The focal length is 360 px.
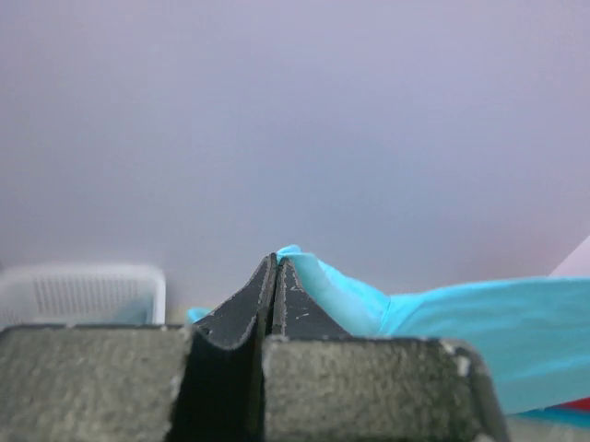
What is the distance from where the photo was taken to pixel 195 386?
39mm

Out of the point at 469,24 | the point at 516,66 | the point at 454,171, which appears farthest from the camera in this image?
the point at 454,171

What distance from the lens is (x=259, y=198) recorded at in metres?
0.592

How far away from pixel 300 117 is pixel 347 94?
7.2 cm

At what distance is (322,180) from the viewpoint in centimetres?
59.2

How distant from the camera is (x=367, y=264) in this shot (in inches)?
29.82

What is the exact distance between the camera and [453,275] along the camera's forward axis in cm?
84.4

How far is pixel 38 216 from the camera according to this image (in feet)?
1.774

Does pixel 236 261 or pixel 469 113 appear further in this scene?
pixel 236 261

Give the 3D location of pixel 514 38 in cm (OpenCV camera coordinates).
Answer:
(30.5, -25.6, 49.2)

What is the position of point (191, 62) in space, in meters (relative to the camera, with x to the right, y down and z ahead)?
(-0.124, -0.196, 0.436)

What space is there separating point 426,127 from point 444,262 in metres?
0.366

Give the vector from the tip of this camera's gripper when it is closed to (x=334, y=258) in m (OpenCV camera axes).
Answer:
(0.087, 0.052, 0.576)

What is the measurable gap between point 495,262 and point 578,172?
257 millimetres

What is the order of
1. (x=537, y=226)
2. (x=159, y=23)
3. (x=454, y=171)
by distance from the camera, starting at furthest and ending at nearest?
(x=537, y=226) → (x=454, y=171) → (x=159, y=23)

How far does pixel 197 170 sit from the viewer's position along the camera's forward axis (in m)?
0.537

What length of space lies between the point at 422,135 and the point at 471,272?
0.434m

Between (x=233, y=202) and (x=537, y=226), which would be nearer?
(x=233, y=202)

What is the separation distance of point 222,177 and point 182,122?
0.104 meters

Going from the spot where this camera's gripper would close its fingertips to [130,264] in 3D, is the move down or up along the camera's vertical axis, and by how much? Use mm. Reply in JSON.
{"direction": "down", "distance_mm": 56}

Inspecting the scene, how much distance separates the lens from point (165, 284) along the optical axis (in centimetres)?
68.9

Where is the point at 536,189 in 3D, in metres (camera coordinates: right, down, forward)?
(0.474, -0.066, 0.695)

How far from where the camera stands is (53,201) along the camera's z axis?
0.528 meters

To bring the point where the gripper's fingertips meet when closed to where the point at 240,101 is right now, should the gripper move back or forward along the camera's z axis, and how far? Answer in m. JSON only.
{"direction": "forward", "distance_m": 0.330}

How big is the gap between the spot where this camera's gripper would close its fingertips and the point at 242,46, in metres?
0.373

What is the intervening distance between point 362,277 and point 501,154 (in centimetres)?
35.7
